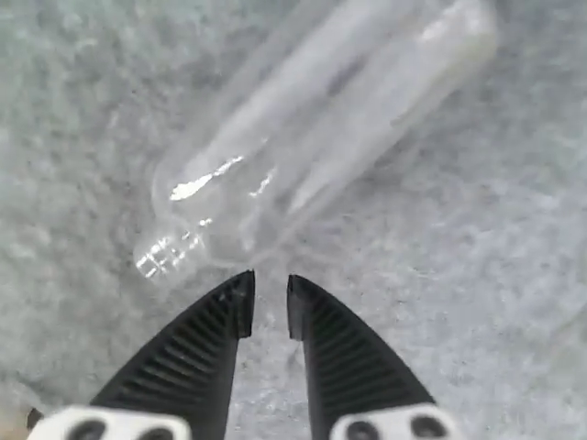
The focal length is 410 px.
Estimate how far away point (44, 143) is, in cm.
13.7
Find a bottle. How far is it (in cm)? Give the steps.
Position in the image: (351, 71)
Endpoints: (246, 62), (351, 180)
Size in pixels = sqrt((351 - 246)^2 + (180 - 62)^2) = 158 px
Real size: about 5.0 cm
Depth = focal length * real size / size in pixels = 410 * 5.0 / 158 = 13.0 cm
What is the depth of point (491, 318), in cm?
16.1
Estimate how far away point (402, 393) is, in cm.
8.5
